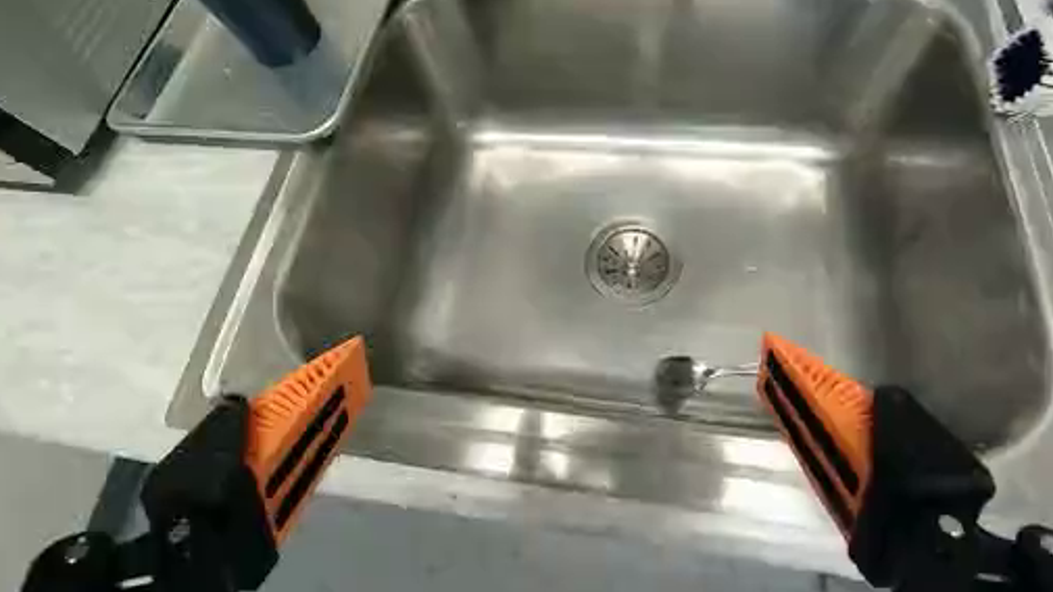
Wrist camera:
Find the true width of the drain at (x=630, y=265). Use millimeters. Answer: approximately 102 millimeters
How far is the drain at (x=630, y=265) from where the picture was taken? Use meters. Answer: approximately 0.594 meters
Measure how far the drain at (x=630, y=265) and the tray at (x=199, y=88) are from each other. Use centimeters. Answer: approximately 48.5 centimeters
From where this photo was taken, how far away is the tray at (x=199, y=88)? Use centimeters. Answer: approximately 48.6 centimeters
